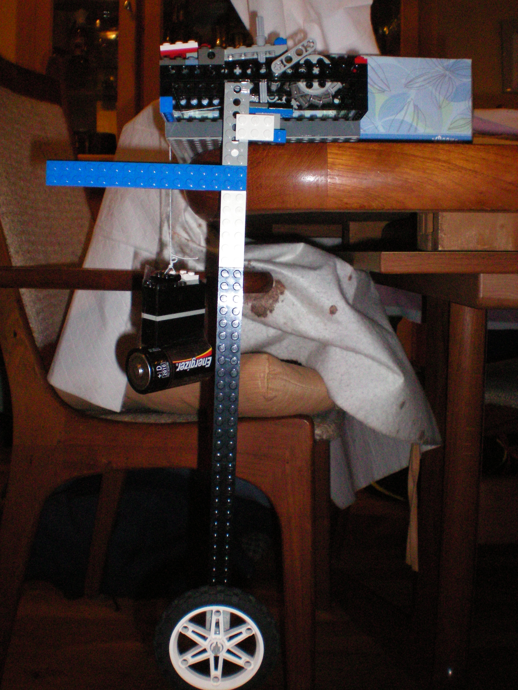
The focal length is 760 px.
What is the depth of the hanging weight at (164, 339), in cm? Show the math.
Edge pixels: (159, 270), (159, 390)
Real size ~ 8.7 cm
Size in the image = 390 - 270 = 120 px
Depth = focal length * real size / size in the image = 760 * 8.7 / 120 = 55.1 cm
